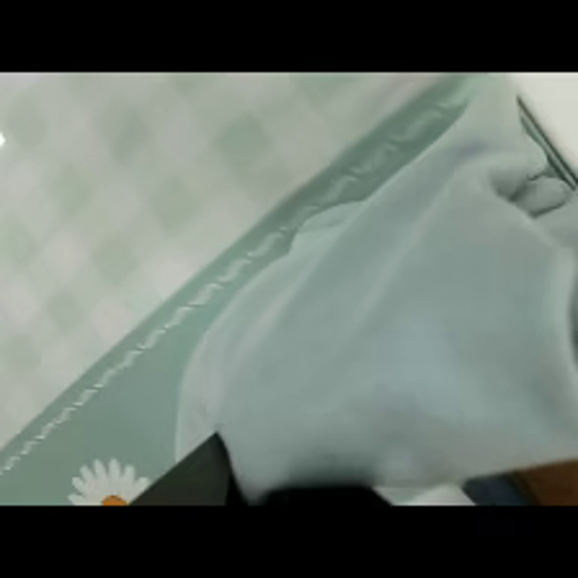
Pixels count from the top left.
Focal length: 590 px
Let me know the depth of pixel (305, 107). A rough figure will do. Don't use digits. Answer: Forty-seven centimetres.
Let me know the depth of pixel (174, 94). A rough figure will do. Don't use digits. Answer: Fifty-two centimetres.
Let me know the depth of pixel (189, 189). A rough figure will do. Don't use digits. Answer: Fifty-two centimetres.
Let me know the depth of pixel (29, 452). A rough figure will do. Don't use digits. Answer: Sixty-six centimetres.
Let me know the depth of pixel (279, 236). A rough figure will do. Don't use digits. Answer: Fifty centimetres.
